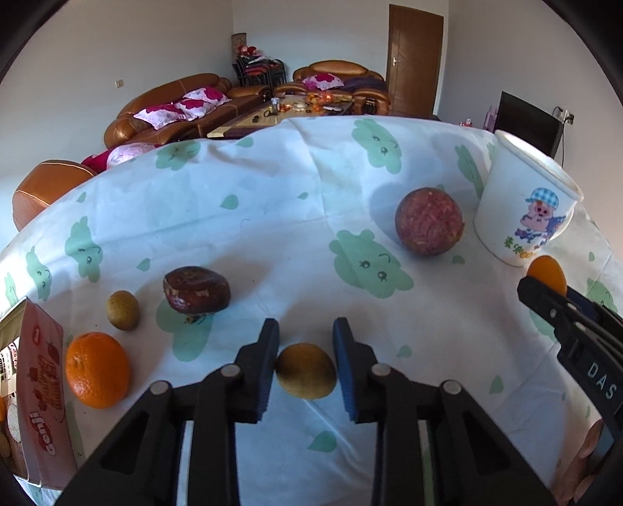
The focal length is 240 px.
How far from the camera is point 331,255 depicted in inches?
6.54

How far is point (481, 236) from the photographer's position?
17.8 cm

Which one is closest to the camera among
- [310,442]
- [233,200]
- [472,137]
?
[310,442]

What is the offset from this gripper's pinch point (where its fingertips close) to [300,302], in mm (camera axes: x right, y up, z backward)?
(-2, 13, -12)

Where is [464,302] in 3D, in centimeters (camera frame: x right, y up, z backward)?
(11.1, -2.5, -13.7)

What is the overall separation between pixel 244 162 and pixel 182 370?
151 millimetres

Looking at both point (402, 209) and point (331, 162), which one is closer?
point (402, 209)

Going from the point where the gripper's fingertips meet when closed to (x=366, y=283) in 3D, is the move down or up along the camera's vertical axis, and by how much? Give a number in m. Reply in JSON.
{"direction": "up", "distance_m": 0.024}

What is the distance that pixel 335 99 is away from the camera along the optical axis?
1.672 meters

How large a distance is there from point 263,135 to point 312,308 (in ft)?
0.475

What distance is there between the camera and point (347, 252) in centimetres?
16.8

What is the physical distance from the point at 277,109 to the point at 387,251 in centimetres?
177.7

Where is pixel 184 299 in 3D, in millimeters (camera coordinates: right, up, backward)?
(-65, -18, -116)

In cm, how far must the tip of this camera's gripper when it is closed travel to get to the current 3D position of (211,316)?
5.8

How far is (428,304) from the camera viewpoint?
138 millimetres

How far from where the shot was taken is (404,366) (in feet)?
0.372

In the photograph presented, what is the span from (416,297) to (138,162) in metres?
0.251

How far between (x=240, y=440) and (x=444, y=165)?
10.81 inches

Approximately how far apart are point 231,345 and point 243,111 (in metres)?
2.889

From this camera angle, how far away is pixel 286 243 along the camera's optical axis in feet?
0.572

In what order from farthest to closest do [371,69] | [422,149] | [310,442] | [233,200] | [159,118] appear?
[371,69] → [159,118] → [422,149] → [233,200] → [310,442]

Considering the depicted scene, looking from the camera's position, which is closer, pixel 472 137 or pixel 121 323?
pixel 121 323

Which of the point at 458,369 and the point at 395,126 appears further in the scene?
the point at 395,126

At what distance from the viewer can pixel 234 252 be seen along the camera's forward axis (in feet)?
0.559

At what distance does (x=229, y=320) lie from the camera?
13.6 cm

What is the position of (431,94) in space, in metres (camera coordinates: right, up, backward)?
(2.150, 2.923, -2.832)

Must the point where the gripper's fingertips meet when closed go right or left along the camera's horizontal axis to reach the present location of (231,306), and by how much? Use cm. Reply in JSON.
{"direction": "left", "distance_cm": 4.5}
